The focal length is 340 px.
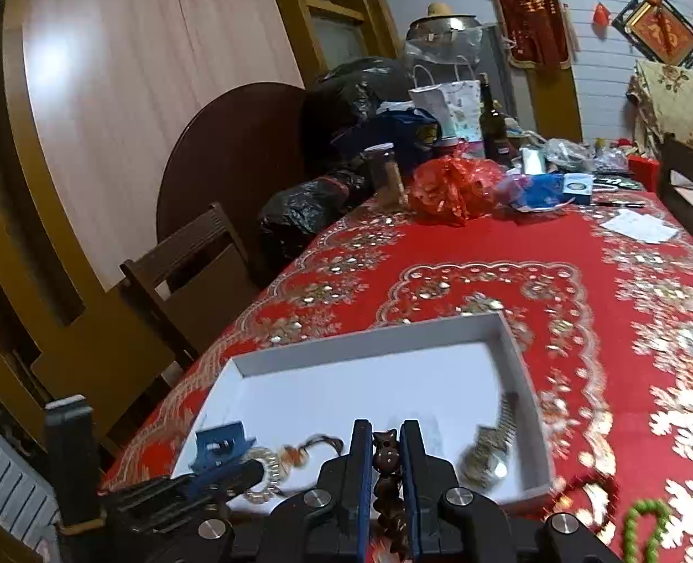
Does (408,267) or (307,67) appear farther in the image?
(307,67)

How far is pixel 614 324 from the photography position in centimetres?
30.3

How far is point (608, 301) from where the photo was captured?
1.120 ft

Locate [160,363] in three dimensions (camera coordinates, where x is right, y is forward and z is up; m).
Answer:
(-0.523, 0.832, -0.202)

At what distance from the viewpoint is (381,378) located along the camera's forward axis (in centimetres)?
35.2

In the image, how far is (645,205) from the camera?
0.553 m

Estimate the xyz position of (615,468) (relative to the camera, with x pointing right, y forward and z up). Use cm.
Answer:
(20.9, 17.2, -13.5)

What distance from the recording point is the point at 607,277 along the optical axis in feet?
1.247

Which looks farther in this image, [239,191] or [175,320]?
[239,191]

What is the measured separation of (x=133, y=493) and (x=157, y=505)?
0.020 m

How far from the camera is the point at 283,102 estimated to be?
1.401 metres

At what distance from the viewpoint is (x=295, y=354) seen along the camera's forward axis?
1.337 feet

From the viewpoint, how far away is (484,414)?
0.878 ft

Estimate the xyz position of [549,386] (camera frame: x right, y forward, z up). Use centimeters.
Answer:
(19.1, 27.0, -9.3)

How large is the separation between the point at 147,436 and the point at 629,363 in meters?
0.608

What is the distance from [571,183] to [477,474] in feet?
2.442

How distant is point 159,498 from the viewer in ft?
0.582

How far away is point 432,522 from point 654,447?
266mm

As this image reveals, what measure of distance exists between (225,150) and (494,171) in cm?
95.9

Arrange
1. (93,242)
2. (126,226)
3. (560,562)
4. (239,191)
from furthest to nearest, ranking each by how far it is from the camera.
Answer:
(239,191) > (126,226) > (93,242) > (560,562)

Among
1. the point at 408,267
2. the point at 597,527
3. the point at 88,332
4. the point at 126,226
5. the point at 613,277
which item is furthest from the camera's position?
the point at 126,226

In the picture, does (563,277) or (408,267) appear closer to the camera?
(563,277)

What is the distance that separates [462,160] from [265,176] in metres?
0.864
